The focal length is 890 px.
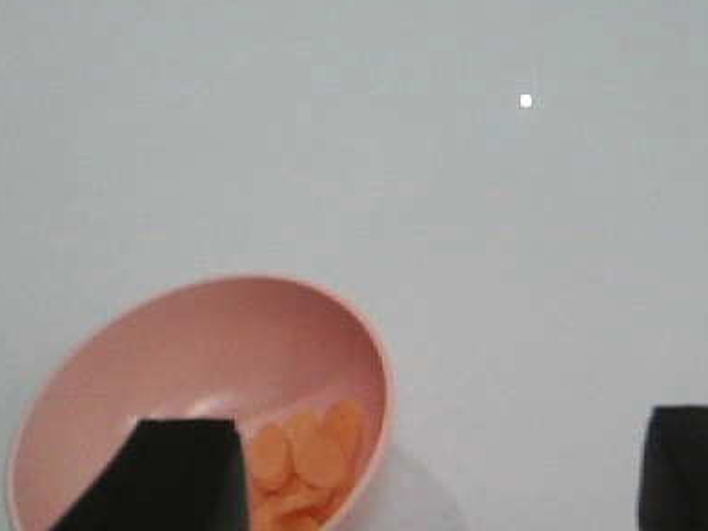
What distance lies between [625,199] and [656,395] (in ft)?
0.390

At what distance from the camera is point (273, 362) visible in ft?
1.251

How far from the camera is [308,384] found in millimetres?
375

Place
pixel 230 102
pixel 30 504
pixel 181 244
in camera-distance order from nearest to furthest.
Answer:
pixel 30 504 < pixel 181 244 < pixel 230 102

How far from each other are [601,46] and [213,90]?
244 mm

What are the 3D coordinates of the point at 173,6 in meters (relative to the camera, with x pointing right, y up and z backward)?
(-0.130, 0.188, -0.657)

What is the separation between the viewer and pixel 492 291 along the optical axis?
0.416 meters

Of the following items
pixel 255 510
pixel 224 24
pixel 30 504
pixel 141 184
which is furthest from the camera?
pixel 224 24

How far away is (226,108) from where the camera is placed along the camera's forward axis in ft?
1.829

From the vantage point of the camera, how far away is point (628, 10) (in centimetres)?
55.7

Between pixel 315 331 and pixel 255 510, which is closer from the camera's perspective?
pixel 255 510

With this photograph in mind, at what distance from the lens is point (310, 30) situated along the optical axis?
1.980ft

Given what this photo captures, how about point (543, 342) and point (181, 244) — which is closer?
point (543, 342)

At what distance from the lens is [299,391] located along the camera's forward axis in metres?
0.376

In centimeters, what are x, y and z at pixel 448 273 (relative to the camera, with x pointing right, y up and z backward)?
(4.6, -0.4, -42.9)

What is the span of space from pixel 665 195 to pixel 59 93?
1.279 feet

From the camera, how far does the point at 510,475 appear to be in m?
0.349

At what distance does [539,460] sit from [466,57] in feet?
0.944

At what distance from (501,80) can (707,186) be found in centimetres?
14.5

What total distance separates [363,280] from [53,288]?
0.160m

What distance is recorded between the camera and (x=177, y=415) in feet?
1.238

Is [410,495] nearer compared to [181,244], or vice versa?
[410,495]

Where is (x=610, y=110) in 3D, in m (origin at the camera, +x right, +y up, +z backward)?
(0.144, 0.087, -0.493)
